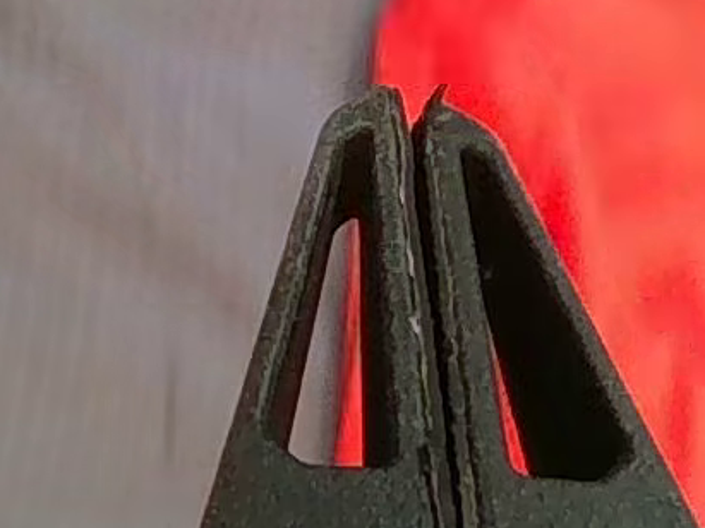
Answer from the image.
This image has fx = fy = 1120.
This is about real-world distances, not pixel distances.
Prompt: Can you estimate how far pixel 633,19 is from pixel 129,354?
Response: about 18.3 centimeters

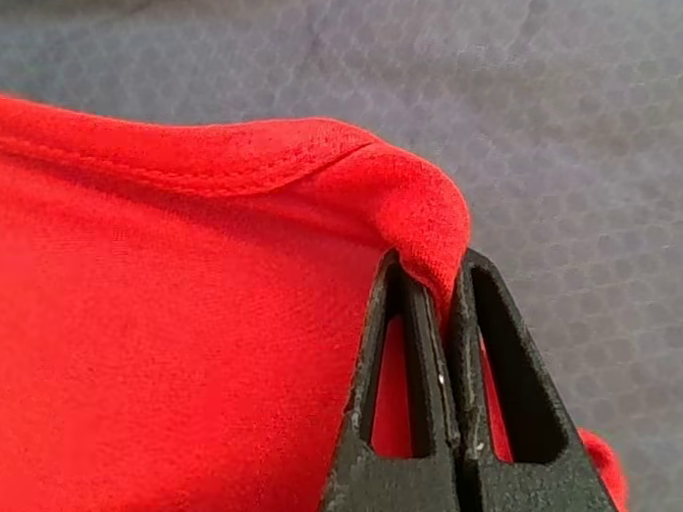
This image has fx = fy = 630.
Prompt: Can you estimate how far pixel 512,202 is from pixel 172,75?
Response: about 11.6 centimeters

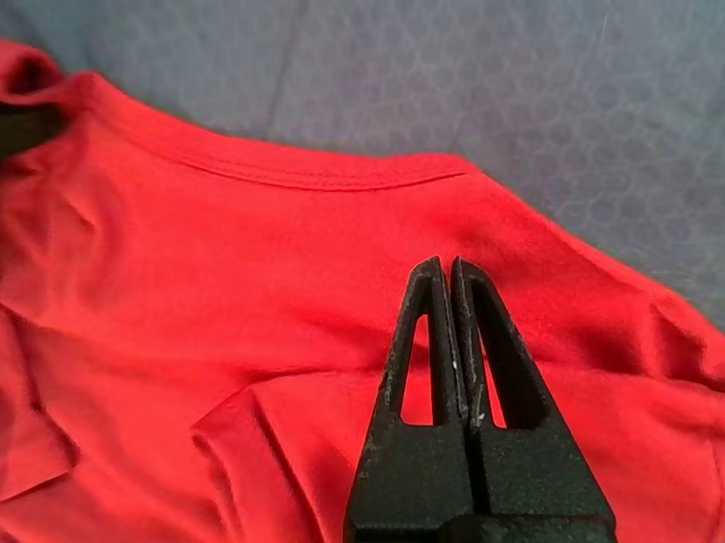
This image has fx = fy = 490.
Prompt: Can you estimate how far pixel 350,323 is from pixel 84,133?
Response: about 11.7 centimeters

